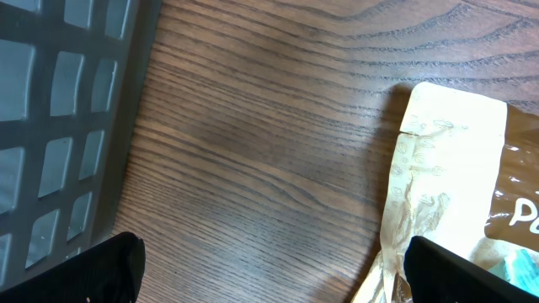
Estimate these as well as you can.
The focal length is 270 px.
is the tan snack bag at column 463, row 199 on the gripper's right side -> Yes
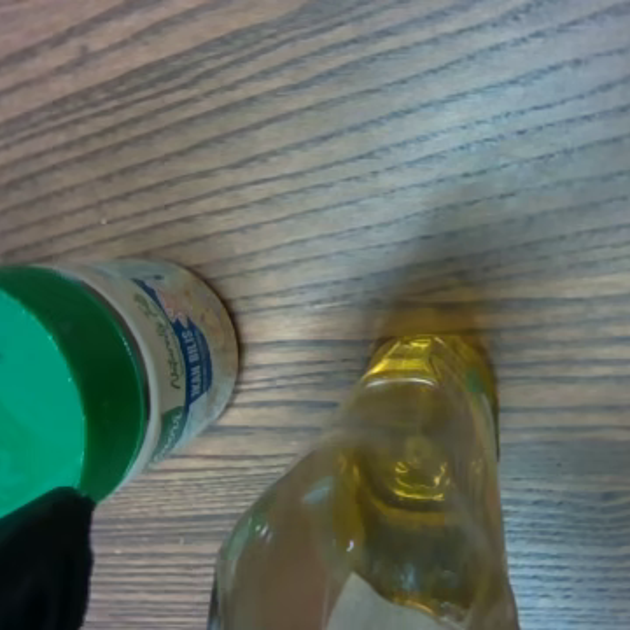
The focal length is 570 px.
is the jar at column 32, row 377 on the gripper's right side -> No
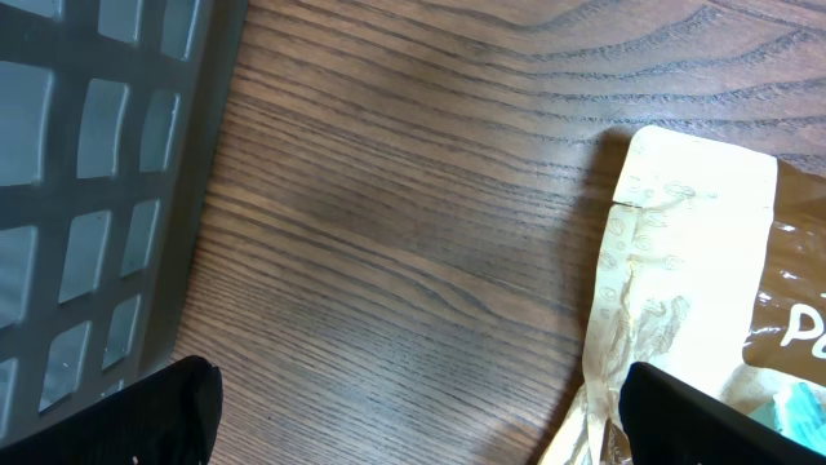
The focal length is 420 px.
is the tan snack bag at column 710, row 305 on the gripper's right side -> Yes
